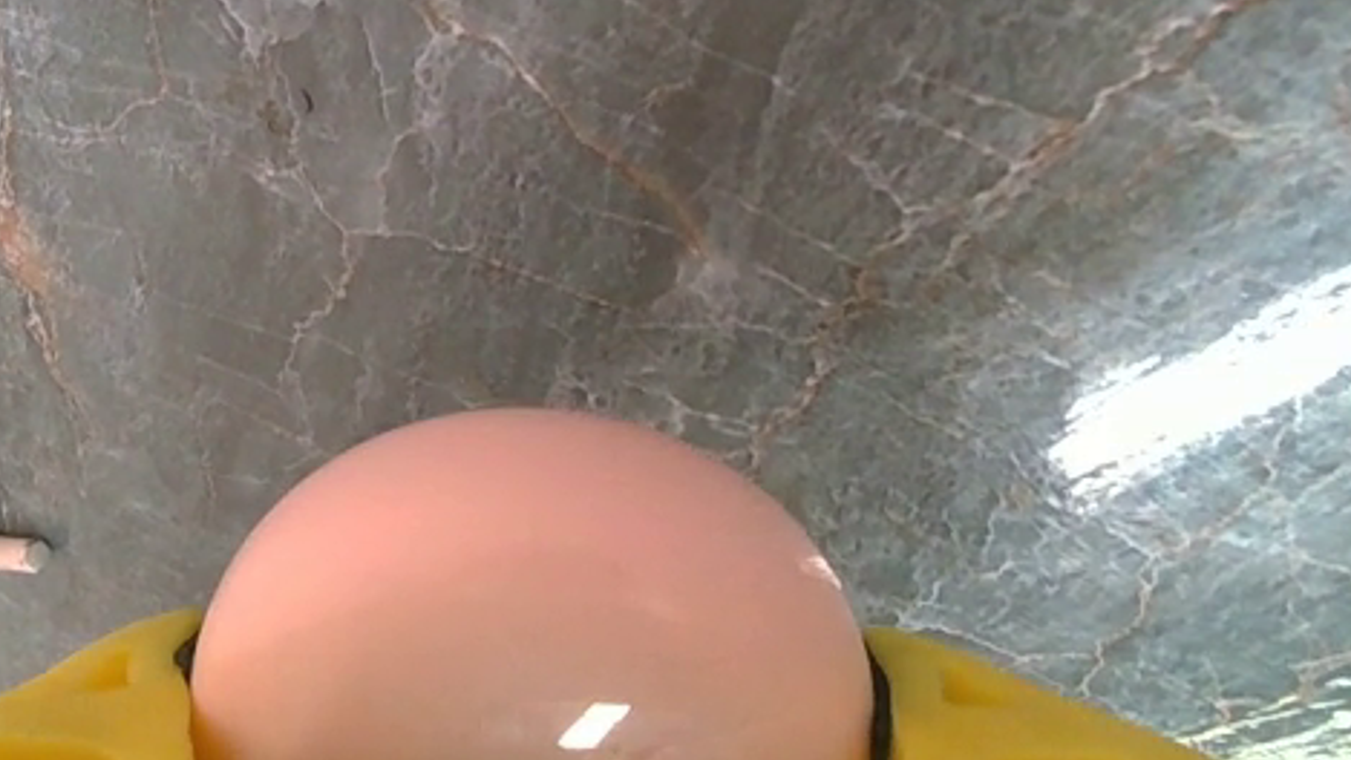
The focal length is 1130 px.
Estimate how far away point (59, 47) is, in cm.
13.3
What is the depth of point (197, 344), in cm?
15.5
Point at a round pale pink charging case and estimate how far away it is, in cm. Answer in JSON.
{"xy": [525, 654], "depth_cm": 6.9}
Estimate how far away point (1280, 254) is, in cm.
9.1
